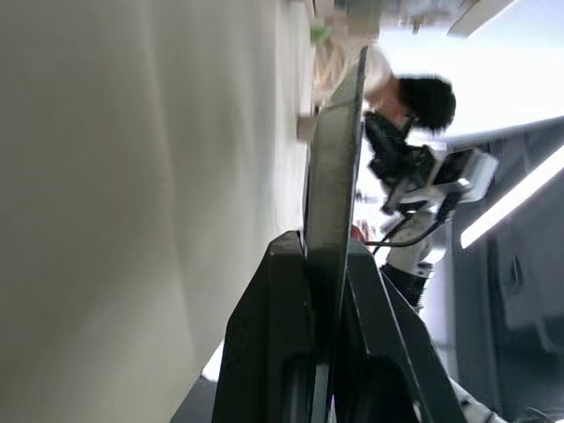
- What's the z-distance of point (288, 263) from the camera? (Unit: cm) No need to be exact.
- I'd estimate 7 centimetres.
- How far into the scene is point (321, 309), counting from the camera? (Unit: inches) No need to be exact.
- 3 inches, roughly.
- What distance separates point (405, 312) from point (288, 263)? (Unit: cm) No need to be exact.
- About 2 centimetres.
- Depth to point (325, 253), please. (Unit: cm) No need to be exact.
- Roughly 7 centimetres from the viewpoint.
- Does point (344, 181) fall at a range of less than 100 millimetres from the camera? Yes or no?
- yes
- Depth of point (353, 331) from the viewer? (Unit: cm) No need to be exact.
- It's about 6 centimetres away.
